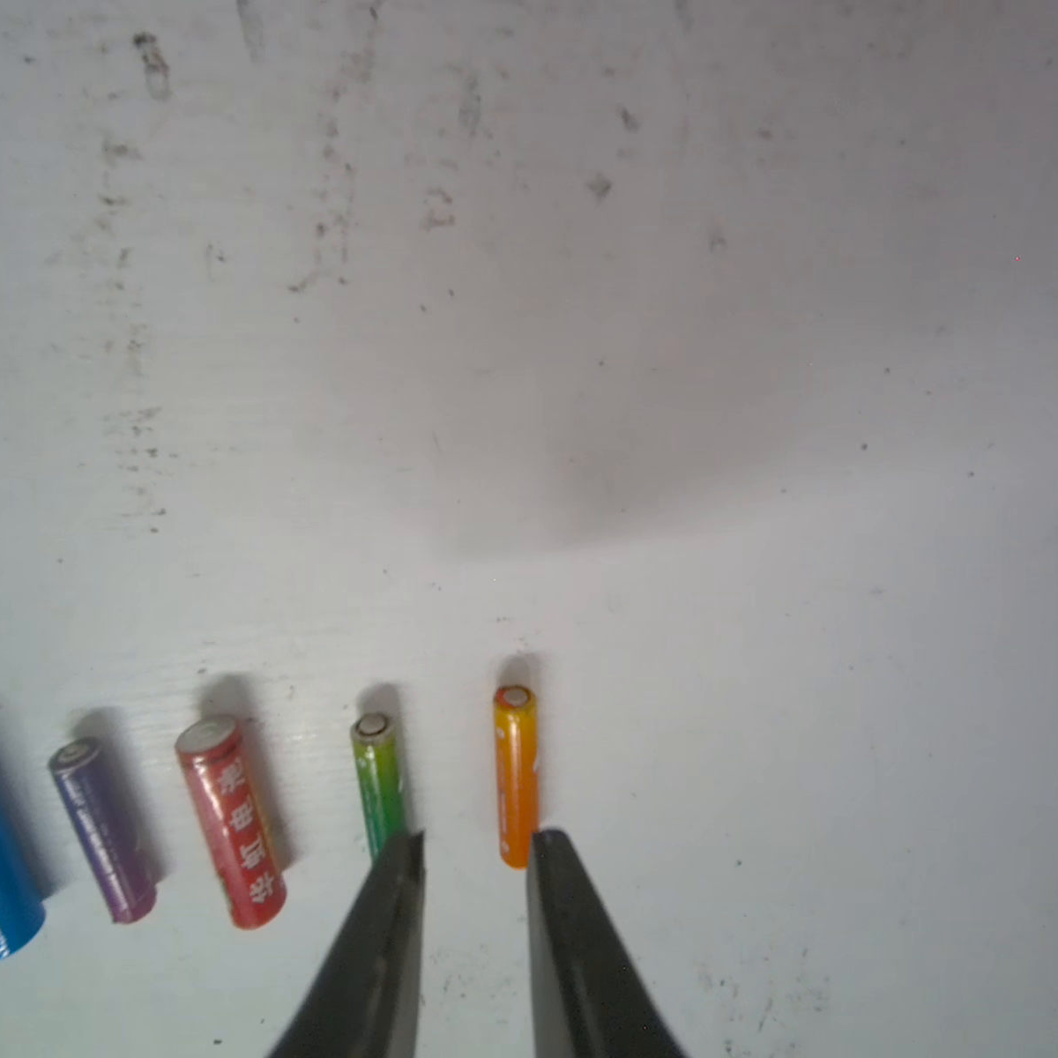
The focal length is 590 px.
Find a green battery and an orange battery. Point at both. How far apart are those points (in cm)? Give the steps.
Green battery: at (379, 778), depth ≈ 13.5 cm
Orange battery: at (516, 778), depth ≈ 14.0 cm
Offset across the image ≈ 3.2 cm
Depth offset = 14.0 - 13.5 = 0.5 cm
Straight-line distance = √(offset across the image² + depth offset²) = √(3.2² + 0.5²) = 3.2 cm
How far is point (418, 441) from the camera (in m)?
0.12
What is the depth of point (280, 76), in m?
0.10
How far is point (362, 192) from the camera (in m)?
0.11
